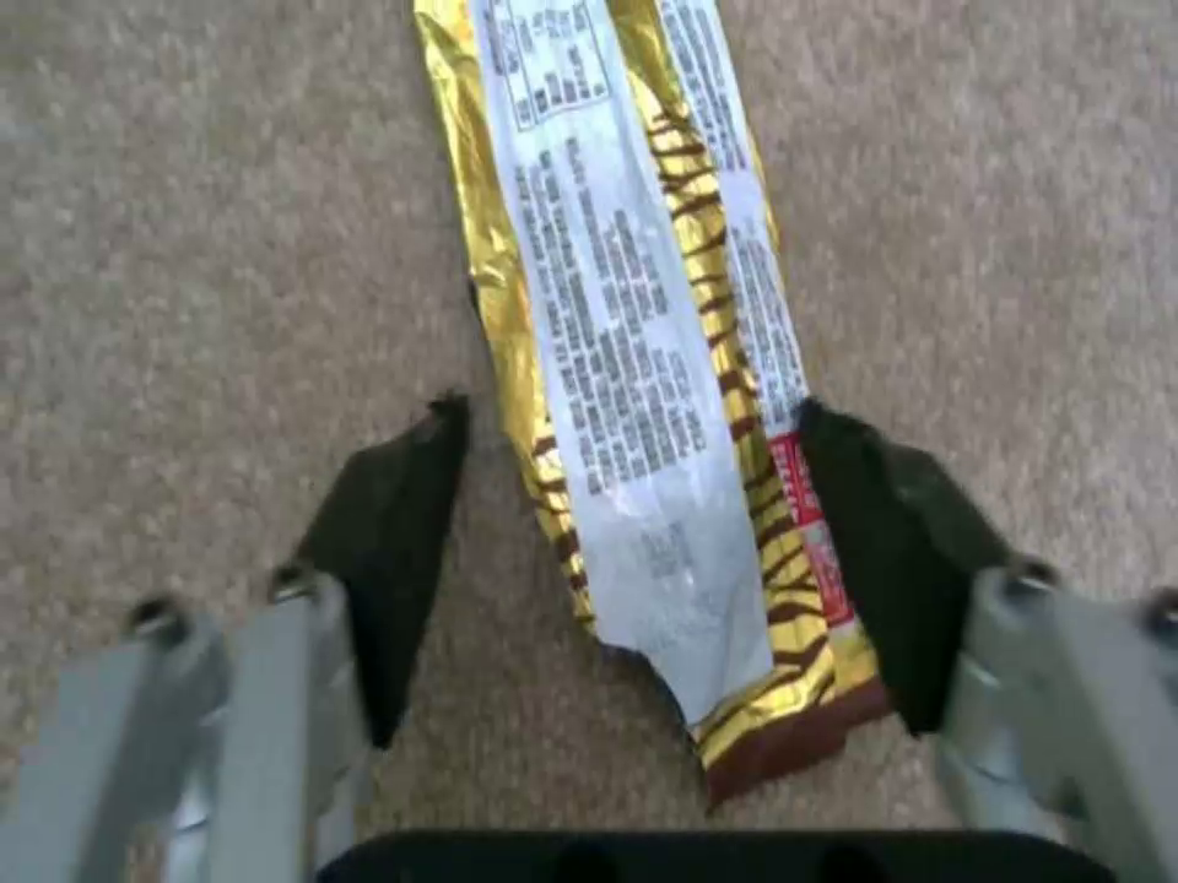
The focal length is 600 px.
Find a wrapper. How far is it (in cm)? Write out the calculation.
Location: (587, 182)
Edge pixels: (503, 420), (743, 344)
Apparent span = sqrt((743 - 503)**2 + (420 - 344)**2) = 252 px
True span ~ 5.4 cm
Distance = focal length * true span / apparent span = 600 * 5.4 / 252 = 12.9 cm
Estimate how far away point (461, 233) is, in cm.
13.3
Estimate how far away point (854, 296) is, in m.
0.149
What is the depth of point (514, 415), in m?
0.125
